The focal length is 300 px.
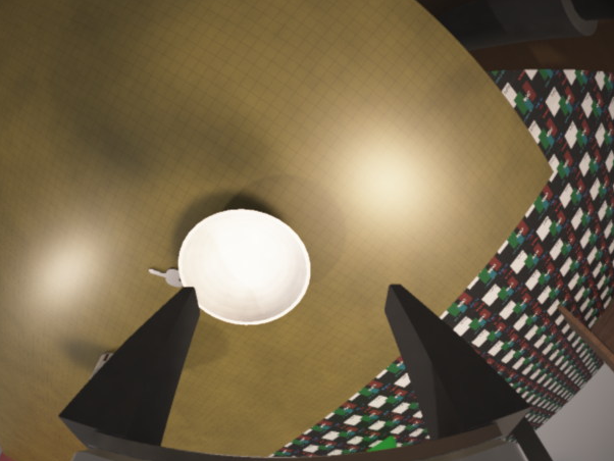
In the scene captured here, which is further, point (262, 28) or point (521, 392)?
point (521, 392)

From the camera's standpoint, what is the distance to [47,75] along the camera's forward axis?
19.0 cm

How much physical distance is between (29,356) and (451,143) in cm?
67.8

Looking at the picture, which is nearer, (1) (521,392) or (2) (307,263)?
(2) (307,263)

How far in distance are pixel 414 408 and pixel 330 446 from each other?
25.53 inches

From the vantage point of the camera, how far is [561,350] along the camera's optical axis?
5.673 feet

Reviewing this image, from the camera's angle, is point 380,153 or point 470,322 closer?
point 380,153

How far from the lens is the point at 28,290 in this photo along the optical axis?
10.83 inches

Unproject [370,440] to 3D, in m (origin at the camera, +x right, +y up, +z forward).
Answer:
(0.460, -1.499, 1.765)

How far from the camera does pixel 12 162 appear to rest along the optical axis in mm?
214

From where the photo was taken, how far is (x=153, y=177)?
0.811ft

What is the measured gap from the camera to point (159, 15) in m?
0.191

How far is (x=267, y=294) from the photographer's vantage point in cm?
29.5

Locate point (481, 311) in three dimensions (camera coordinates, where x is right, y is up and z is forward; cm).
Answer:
(91.6, -42.0, 135.6)

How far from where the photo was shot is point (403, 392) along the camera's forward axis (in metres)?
1.545

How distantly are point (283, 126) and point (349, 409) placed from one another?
5.767ft

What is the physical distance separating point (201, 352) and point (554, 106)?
1.564 meters
